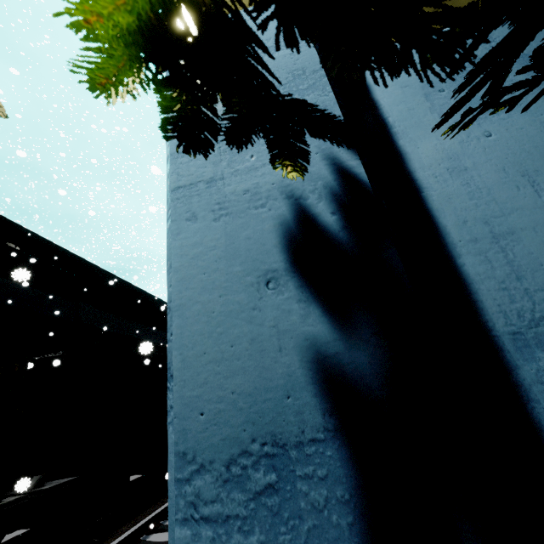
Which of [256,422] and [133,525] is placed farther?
[133,525]

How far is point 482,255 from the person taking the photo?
4.74ft

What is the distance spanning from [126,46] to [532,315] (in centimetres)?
182

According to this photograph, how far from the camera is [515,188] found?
1.55 metres

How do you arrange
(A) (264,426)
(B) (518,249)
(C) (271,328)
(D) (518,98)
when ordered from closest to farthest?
1. (A) (264,426)
2. (C) (271,328)
3. (D) (518,98)
4. (B) (518,249)

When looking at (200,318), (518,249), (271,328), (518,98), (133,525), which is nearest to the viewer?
(271,328)

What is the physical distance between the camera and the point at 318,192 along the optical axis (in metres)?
1.18

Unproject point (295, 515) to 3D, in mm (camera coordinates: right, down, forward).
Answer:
(67, 693, 774)

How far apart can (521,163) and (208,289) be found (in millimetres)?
1935

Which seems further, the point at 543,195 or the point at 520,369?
the point at 543,195

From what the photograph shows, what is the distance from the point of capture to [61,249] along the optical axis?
44.7 feet

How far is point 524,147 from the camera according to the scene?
1641 millimetres

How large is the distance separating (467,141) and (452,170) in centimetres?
25

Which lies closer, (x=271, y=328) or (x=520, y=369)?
(x=271, y=328)

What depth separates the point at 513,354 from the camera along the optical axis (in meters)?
1.25

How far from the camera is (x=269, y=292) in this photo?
3.43 ft

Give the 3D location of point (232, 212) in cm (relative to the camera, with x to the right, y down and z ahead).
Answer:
(-18, -27, 122)

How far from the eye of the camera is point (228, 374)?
3.14ft

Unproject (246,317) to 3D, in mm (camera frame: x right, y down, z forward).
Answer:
(-94, 171, 1024)

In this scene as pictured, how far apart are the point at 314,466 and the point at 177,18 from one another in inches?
43.1

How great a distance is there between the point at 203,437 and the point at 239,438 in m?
0.12

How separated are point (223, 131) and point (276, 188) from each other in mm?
592

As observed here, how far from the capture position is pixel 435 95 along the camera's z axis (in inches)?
75.6
